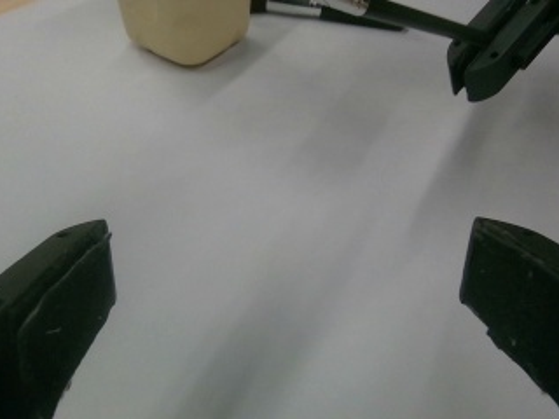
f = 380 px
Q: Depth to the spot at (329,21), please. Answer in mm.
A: Close to 352 millimetres.
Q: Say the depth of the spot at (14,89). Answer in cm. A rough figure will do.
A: Depth: 25 centimetres.
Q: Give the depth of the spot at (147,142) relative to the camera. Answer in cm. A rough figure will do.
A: Roughly 23 centimetres.
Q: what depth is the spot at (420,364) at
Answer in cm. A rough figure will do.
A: Close to 17 centimetres.
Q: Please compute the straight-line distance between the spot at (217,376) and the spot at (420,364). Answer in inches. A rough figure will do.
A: Straight line: 3 inches.
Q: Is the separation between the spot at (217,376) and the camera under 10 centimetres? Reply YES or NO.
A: NO
